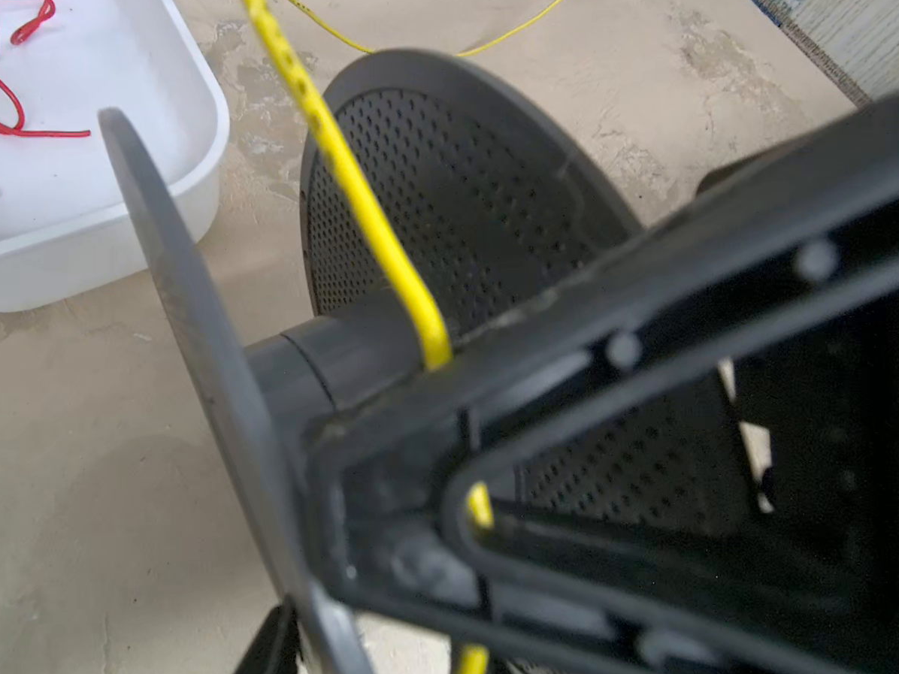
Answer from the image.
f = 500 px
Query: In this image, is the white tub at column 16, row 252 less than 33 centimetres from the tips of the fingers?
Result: yes
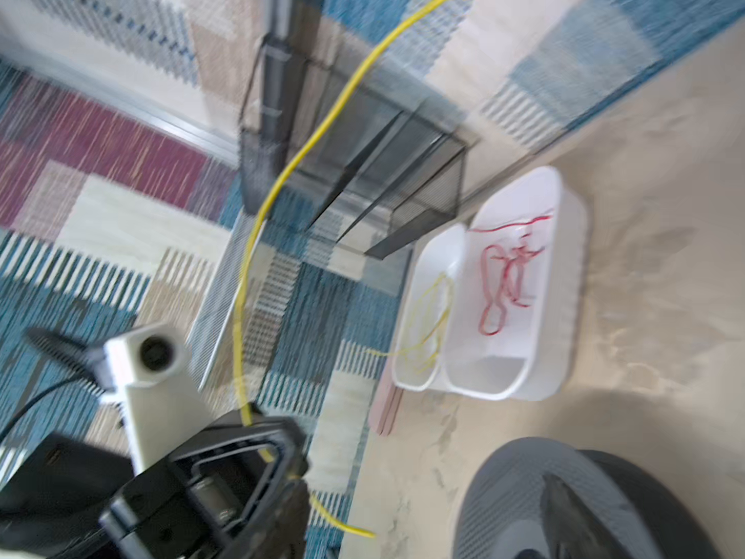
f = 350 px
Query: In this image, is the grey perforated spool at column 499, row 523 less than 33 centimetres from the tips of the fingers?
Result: yes
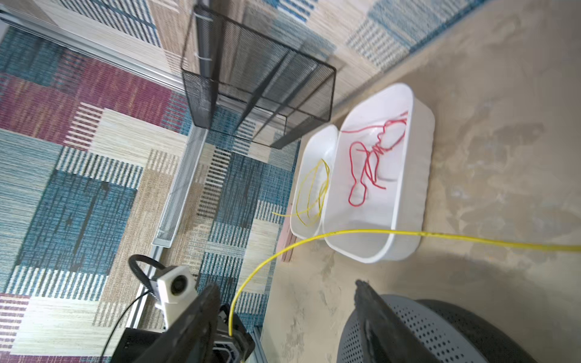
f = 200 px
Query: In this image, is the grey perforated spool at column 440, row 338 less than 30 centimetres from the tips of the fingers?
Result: yes
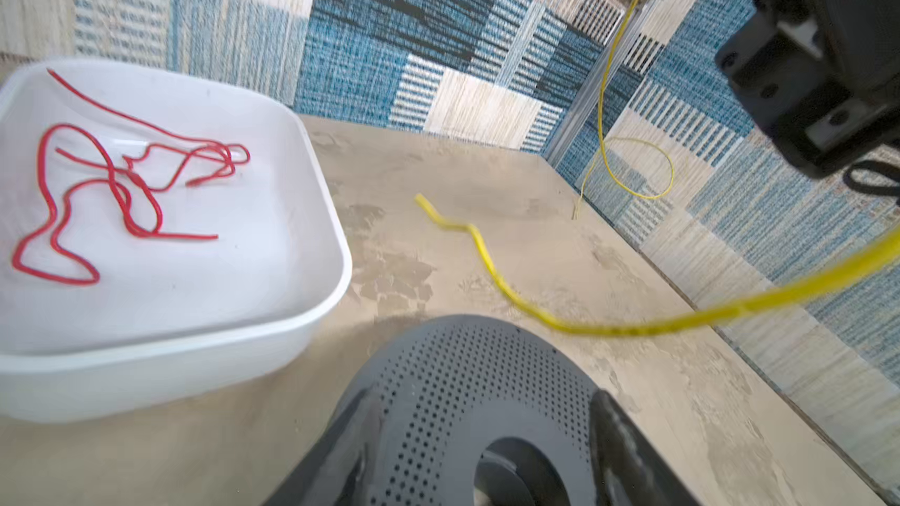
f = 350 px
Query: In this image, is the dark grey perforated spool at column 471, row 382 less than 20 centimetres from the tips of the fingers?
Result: yes
